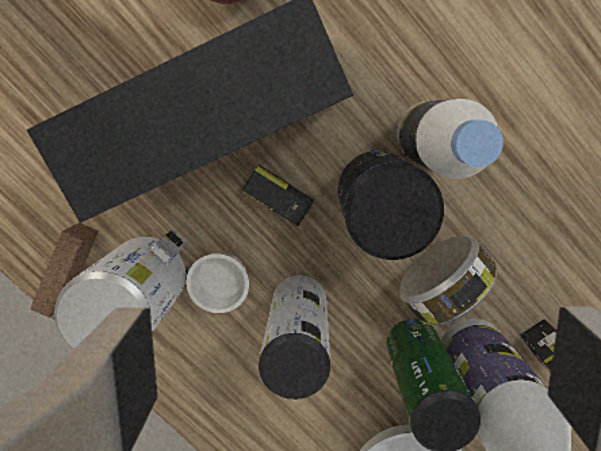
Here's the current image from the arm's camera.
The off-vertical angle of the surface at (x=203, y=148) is 90°.
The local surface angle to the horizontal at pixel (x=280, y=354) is 1°.
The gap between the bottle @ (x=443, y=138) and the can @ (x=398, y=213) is 5 mm.
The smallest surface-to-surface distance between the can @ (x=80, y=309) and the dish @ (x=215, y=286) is 5 mm.
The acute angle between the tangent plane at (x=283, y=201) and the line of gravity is 90°.
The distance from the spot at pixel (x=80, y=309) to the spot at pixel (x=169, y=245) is 93 mm.
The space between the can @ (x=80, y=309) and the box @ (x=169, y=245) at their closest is 4 mm.
